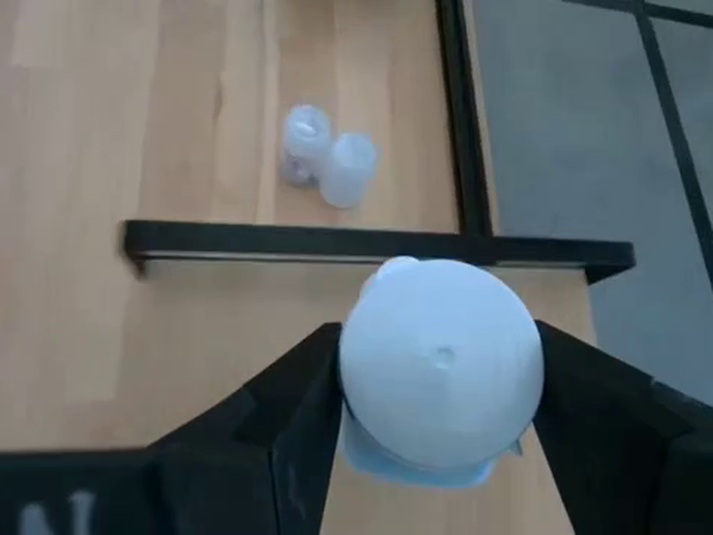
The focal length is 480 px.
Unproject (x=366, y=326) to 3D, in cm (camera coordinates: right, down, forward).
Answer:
(0.2, 1.1, 9.0)

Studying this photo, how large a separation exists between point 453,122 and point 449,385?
361 mm

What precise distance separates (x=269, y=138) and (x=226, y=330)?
0.758 ft

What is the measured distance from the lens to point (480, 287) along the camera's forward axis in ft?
0.30

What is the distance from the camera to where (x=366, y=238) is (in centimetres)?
17.5

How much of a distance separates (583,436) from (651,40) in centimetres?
217.0

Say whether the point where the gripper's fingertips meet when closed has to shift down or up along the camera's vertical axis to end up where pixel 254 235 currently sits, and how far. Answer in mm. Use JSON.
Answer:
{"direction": "up", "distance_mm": 29}

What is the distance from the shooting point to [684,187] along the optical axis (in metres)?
1.54

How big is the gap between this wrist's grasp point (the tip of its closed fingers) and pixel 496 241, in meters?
0.09

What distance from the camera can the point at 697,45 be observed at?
1.78 meters

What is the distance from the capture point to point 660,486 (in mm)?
60

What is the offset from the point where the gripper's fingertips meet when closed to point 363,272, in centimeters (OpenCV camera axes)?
(-1.6, -1.6, 9.6)

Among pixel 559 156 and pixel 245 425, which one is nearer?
pixel 245 425

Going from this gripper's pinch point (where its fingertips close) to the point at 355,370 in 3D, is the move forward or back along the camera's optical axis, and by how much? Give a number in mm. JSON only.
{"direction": "back", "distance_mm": 21}

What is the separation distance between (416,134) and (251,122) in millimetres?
135

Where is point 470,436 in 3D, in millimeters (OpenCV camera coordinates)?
(20, 30, 84)

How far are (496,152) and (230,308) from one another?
1377 millimetres

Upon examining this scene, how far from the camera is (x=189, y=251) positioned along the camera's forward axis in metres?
0.16

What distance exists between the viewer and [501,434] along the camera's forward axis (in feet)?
0.28

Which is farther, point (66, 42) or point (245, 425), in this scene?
point (66, 42)

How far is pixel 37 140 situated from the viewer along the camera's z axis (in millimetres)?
349

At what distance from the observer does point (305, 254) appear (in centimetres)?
16.9

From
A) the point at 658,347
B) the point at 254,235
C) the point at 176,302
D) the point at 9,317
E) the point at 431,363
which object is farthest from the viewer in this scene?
the point at 658,347

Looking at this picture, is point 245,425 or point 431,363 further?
point 431,363

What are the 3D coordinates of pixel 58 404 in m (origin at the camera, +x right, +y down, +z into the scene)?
(-0.180, 0.083, 0.303)

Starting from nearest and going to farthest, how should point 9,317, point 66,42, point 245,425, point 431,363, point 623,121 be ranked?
point 245,425 < point 431,363 < point 9,317 < point 66,42 < point 623,121

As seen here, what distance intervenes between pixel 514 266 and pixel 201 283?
13.2 centimetres
